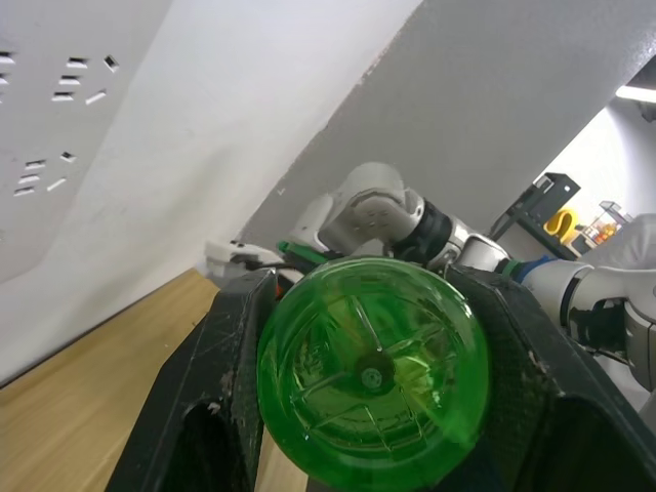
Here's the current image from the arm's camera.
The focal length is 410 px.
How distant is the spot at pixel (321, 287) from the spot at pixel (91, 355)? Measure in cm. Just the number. 40.5
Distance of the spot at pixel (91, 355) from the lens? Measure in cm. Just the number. 39.6
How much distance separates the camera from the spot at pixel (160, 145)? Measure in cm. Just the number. 24.6
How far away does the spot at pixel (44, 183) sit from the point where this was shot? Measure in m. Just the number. 0.158
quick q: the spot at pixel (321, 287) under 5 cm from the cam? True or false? false
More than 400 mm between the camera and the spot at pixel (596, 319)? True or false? false
